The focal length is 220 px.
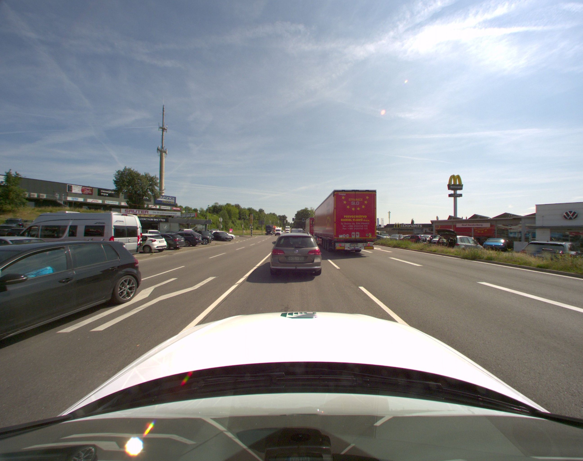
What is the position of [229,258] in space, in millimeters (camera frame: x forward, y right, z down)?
(12733, -3839, 1677)

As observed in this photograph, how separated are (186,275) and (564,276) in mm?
12469

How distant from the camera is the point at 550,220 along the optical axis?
22033 mm

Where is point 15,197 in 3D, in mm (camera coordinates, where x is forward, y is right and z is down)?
(43527, -55821, -6271)

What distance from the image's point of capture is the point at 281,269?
22.0 ft

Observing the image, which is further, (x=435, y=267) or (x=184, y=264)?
(x=184, y=264)

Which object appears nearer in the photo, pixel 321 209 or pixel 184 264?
pixel 184 264

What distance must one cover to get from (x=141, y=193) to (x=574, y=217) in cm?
7702

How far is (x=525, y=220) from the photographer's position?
78.6ft

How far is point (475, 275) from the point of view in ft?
24.0

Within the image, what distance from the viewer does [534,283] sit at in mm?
6190

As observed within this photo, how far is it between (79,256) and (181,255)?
11.4 meters

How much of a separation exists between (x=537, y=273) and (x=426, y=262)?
351 cm

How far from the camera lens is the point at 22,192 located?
44.4 m

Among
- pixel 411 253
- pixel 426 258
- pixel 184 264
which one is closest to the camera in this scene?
pixel 184 264

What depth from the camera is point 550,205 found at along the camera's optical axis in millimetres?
22042

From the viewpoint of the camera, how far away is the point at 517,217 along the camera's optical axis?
2411 centimetres

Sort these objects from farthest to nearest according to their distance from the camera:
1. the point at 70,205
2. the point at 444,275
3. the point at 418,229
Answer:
the point at 70,205, the point at 418,229, the point at 444,275

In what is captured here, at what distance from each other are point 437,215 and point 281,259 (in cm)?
3663

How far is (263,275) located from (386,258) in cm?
739

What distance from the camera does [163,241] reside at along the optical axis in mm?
17427

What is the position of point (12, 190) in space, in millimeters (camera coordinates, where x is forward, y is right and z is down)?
(43303, -56305, -7577)

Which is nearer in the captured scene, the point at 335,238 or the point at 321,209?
the point at 335,238
